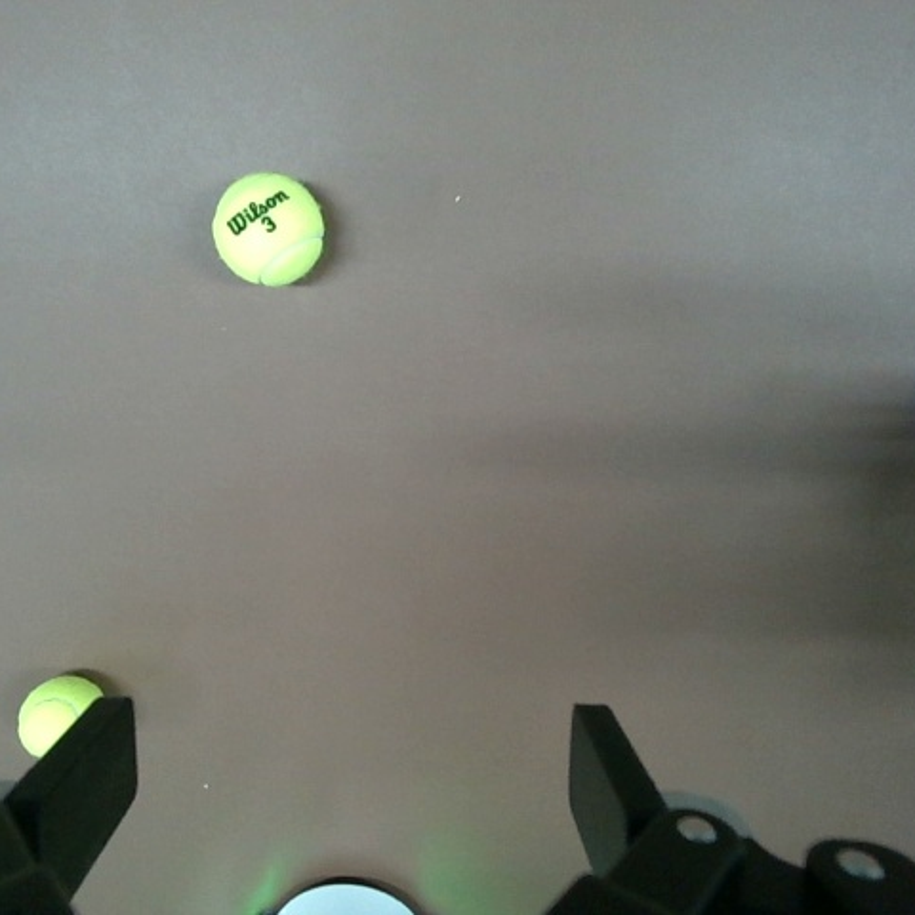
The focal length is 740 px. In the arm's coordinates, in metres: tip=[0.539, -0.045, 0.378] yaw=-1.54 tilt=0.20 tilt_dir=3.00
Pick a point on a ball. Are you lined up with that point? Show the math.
Ball: pixel (269, 229)
Where the gripper would land: (404, 401)
Gap right in the image: about -0.077 m
Gap up in the image: about 0.119 m
Image right, in the arm's axes = (cos(yaw), sin(yaw)) = (cos(-1.54), sin(-1.54)) = (0.031, -1.000)
Image up, in the arm's axes = (-sin(yaw), cos(yaw)) = (1.000, 0.031)
Move = gap right * image right + gap up * image up = -0.077 * (0.031, -1.000) + 0.119 * (1.000, 0.031) = (0.117, 0.081) m
New position = tip + move = (0.539, -0.045) + (0.117, 0.081) = (0.656, 0.036) m
Length of the move = sqrt(0.117^2 + 0.081^2) = 0.142 m
Lined up (within 0.02 m)? 0.142 >= 0.02, so no
